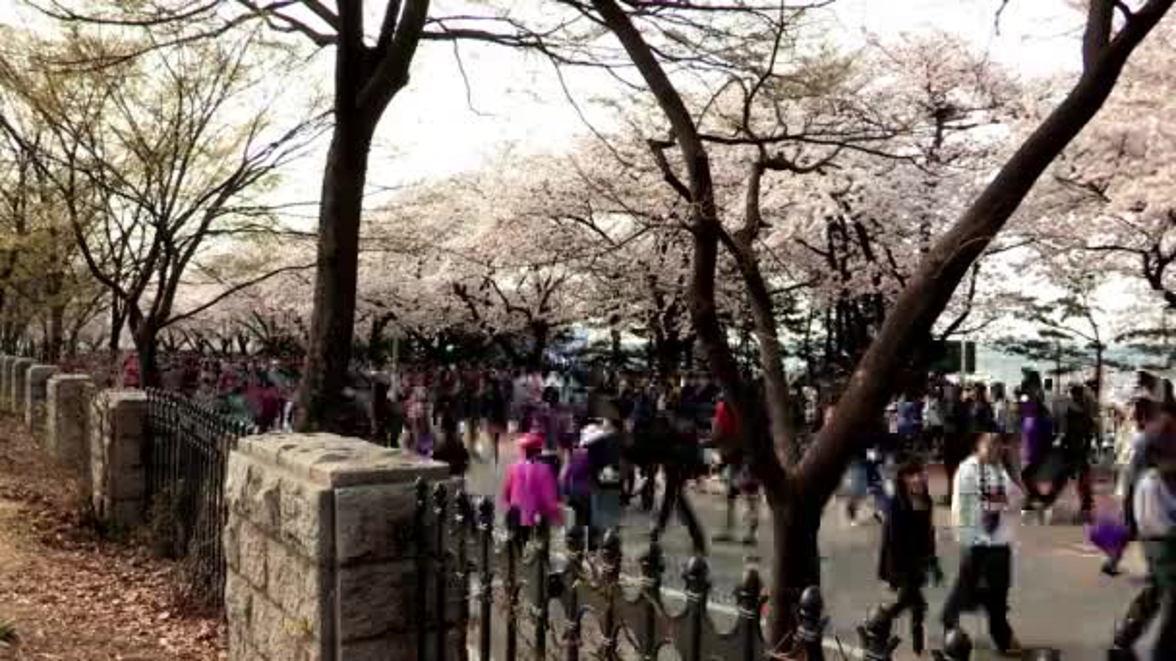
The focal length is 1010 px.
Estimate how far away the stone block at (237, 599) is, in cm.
471.1
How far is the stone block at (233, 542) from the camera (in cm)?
478.5
